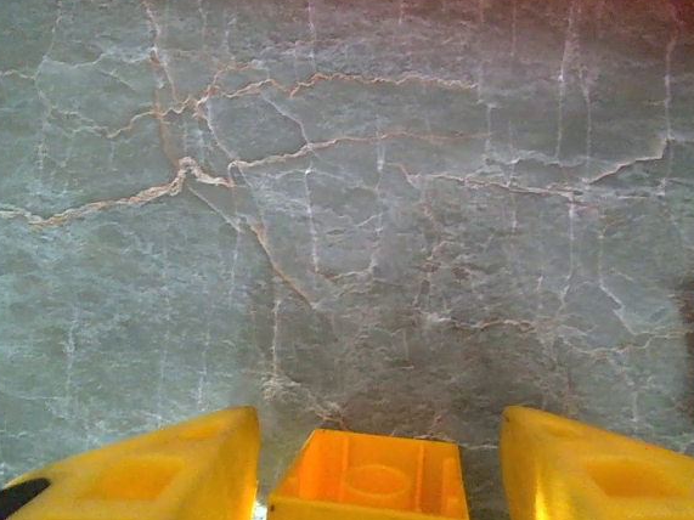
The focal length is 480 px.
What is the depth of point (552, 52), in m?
0.10
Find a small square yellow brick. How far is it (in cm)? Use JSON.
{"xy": [367, 498], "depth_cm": 7.9}
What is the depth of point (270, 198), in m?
0.11
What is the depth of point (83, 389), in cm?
11.2
